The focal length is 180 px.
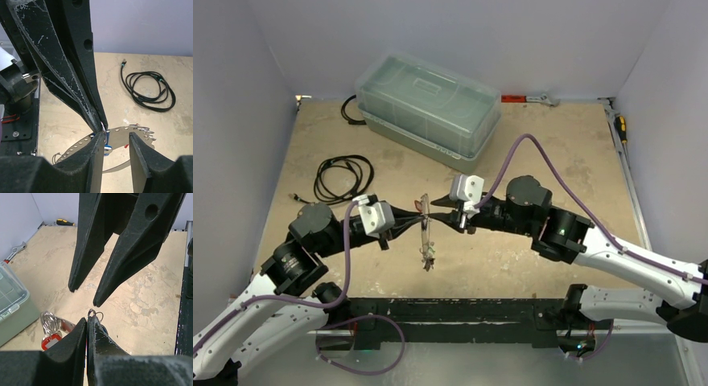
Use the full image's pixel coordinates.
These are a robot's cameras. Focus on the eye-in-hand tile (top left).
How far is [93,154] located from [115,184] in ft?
1.234

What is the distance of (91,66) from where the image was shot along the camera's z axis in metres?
0.150

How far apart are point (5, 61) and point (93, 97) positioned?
312mm

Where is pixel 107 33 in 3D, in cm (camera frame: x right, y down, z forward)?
(4.4, -24.5, 68.3)

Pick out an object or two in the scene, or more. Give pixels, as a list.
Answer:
- blue tag (107,148)
- keyring (140,131)

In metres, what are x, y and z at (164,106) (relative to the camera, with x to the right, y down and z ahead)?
(0.237, 0.036, 0.582)

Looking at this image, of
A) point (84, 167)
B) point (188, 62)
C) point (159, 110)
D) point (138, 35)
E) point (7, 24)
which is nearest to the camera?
point (84, 167)

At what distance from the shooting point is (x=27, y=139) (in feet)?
1.492

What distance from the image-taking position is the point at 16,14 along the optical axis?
11.5cm

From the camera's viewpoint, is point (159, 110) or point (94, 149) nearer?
point (94, 149)

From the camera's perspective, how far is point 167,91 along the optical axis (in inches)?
24.51

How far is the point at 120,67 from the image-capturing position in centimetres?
67.5

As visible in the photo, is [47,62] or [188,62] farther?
[188,62]

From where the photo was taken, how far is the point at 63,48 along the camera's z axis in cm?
14.5

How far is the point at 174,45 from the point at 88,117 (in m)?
0.765

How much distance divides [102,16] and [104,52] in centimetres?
15.4

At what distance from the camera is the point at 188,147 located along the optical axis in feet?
1.630

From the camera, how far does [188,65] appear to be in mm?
754
